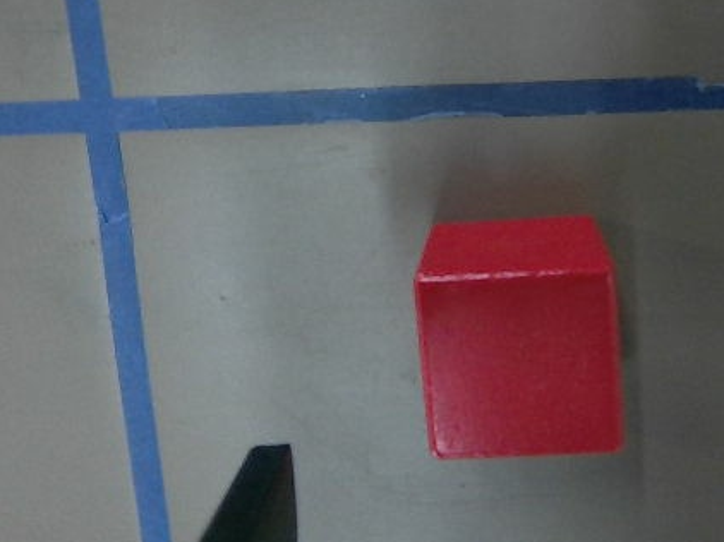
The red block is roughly 0.047 meters across.
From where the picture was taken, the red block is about 0.187 meters away.
